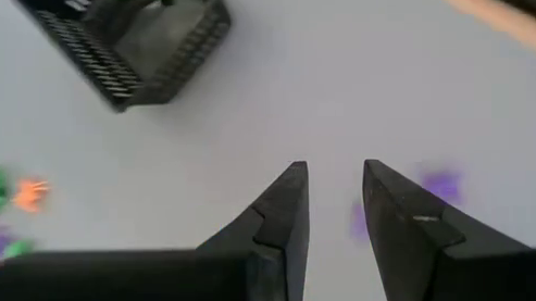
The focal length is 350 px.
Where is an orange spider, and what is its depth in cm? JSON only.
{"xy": [30, 195], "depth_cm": 29.8}
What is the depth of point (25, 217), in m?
0.295
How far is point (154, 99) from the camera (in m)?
0.256
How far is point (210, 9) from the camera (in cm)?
23.2
